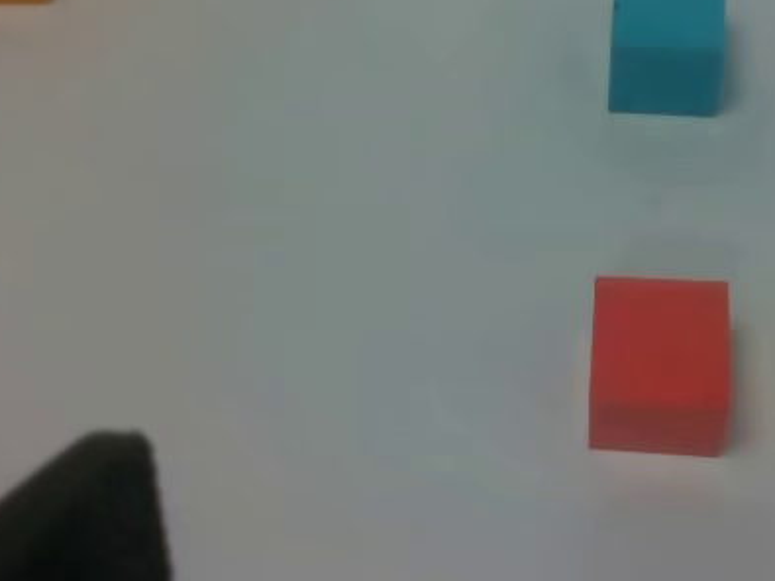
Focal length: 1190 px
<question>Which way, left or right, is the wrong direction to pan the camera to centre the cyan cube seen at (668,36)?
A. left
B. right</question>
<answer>A. left</answer>
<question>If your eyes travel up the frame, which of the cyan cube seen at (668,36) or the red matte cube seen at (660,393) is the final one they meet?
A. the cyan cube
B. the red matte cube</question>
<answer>A. the cyan cube</answer>
